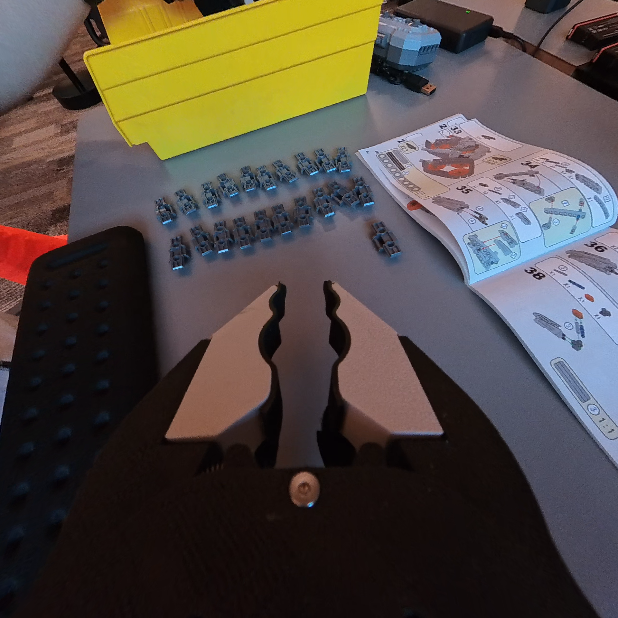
Of the surface at [199, 77] and the surface at [302, 533], is the latter farther from the camera? No.
Length of the straight line joining the surface at [302, 533] and the surface at [526, 458]? 165 millimetres.
From the camera, how far is the surface at [98, 154]? 329 millimetres.
